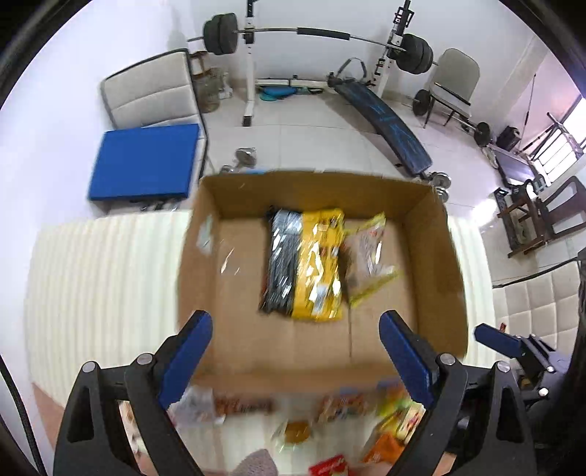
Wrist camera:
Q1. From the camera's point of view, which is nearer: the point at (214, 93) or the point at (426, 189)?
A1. the point at (426, 189)

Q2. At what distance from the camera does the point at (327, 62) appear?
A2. 1.32 m

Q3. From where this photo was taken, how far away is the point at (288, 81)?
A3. 1.45 m

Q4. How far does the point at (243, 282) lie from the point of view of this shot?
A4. 0.33 m

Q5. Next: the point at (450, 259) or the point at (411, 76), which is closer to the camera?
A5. the point at (450, 259)

